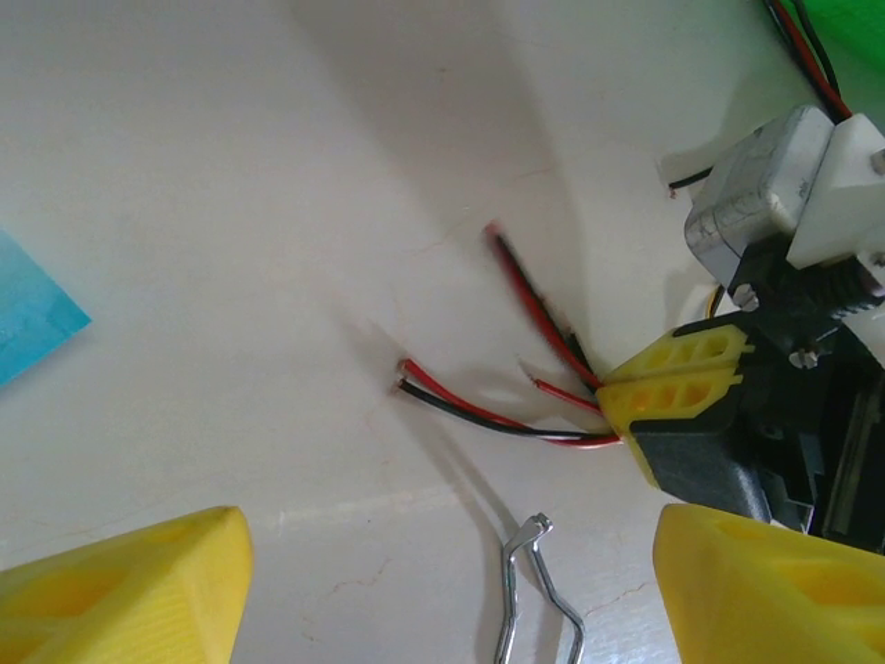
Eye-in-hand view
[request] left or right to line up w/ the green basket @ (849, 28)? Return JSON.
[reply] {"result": "right"}
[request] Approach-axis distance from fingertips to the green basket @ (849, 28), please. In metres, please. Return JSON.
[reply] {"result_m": 0.222}
